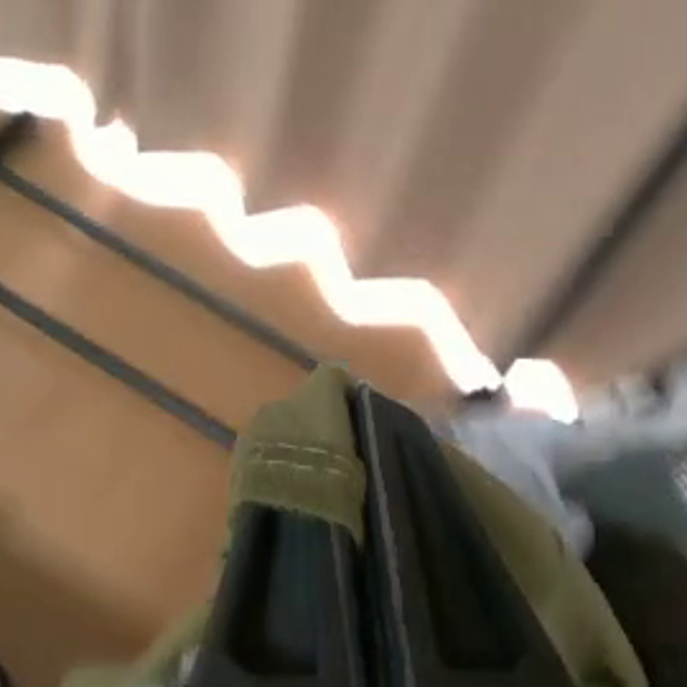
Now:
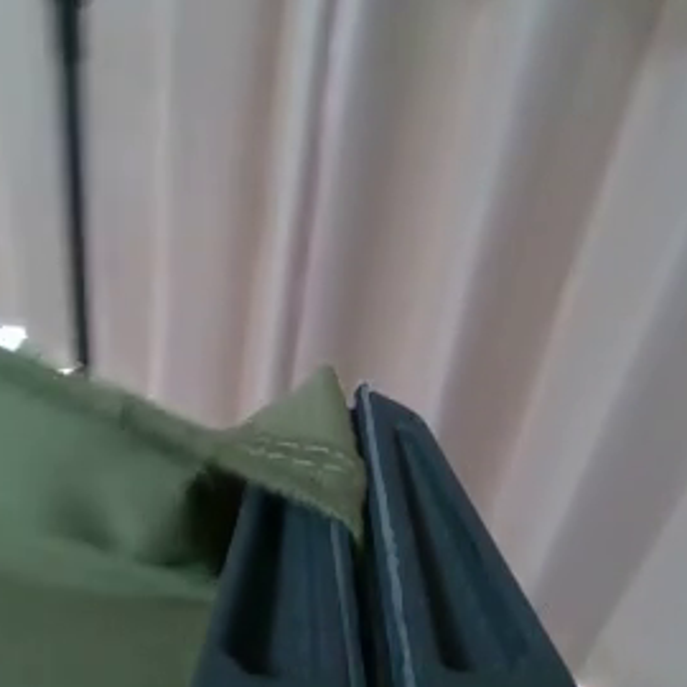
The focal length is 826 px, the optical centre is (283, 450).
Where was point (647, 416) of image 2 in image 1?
out of view
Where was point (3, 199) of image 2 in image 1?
out of view
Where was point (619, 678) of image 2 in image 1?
[483, 274]
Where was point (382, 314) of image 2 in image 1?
out of view
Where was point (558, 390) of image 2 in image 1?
out of view
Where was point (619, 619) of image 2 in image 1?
[488, 207]
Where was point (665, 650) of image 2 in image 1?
[530, 238]
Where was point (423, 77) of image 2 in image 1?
out of view
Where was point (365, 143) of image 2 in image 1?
out of view
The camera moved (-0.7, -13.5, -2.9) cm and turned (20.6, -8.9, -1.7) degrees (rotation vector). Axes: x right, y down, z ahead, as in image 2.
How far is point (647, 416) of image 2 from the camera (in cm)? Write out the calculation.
Same point in image 1: out of view, so can't triangulate
Estimated depth ~ 86.0 cm
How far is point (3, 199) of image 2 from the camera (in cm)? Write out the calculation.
Same point in image 1: out of view, so can't triangulate
Estimated depth ~ 123.9 cm
